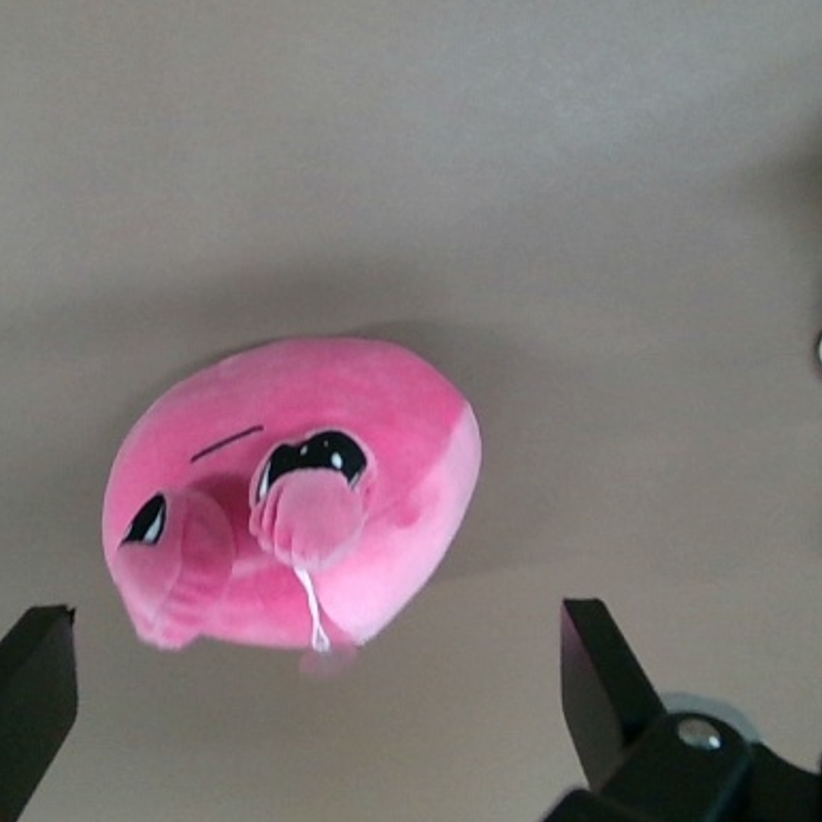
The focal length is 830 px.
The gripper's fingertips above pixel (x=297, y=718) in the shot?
Yes.
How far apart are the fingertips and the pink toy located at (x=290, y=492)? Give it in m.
Looks like 0.127 metres.
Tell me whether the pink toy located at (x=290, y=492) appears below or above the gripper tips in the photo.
In the photo, the pink toy located at (x=290, y=492) is above the gripper tips.
